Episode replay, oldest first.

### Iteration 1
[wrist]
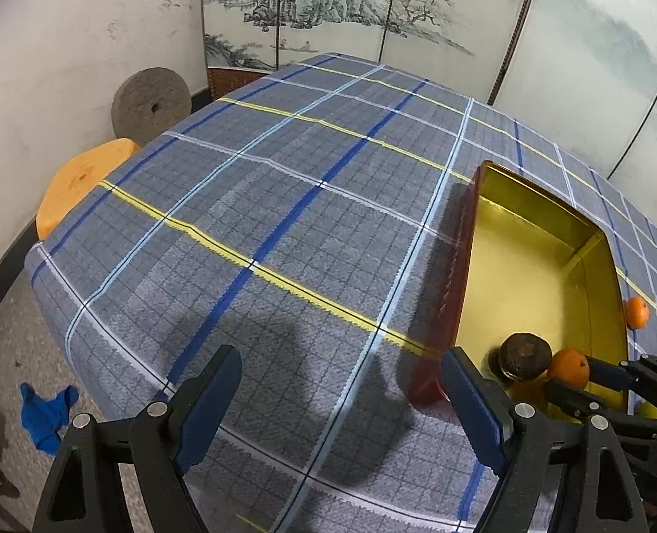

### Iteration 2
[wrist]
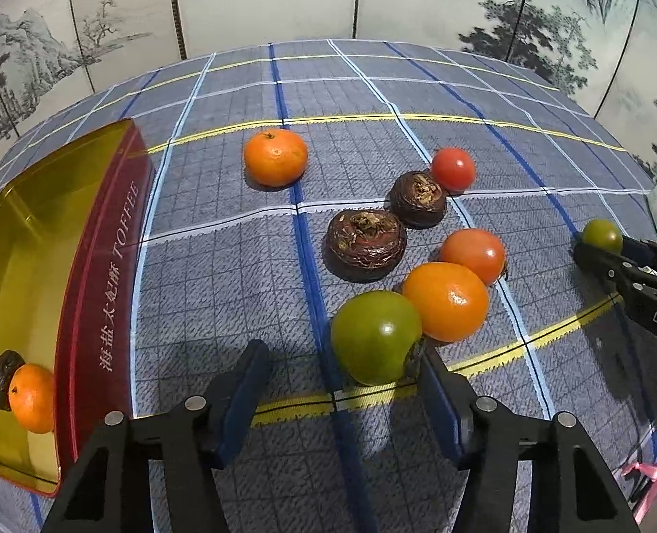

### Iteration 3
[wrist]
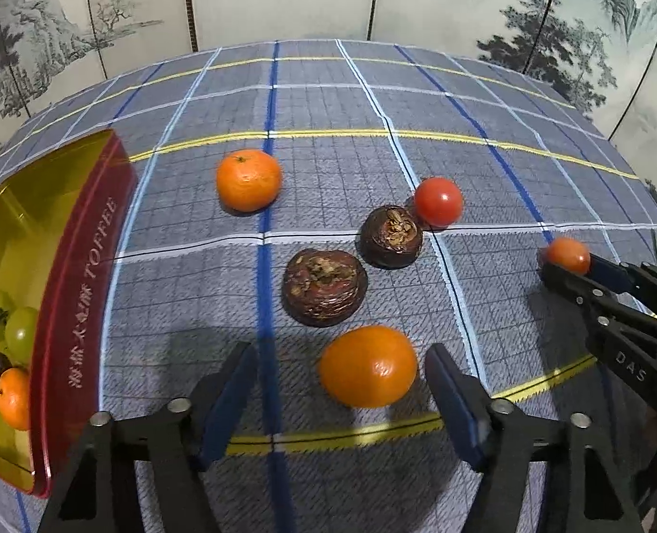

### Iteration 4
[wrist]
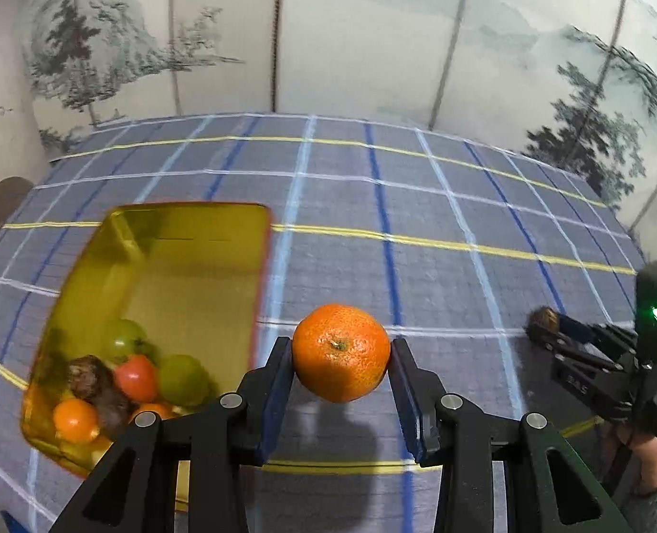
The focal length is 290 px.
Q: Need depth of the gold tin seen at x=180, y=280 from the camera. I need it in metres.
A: Around 0.246 m.
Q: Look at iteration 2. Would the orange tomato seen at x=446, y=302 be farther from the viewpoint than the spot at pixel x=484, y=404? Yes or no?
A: yes
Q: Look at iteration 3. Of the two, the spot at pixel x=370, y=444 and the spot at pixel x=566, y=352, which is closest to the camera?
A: The spot at pixel x=370, y=444 is closer to the camera.
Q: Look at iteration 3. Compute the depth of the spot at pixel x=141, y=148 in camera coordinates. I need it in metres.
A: 0.220 m from the camera.
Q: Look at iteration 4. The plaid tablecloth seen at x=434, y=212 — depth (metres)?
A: Somewhere near 0.344 m.
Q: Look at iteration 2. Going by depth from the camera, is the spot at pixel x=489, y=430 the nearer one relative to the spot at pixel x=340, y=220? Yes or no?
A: yes
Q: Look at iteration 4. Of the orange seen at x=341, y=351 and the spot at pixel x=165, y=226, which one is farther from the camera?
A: The spot at pixel x=165, y=226 is the more distant one.
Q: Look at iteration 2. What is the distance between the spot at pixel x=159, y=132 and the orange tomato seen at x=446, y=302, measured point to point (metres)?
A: I get 0.291 m.
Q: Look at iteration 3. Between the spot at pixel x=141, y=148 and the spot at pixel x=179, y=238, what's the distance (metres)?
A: The distance is about 0.135 m.
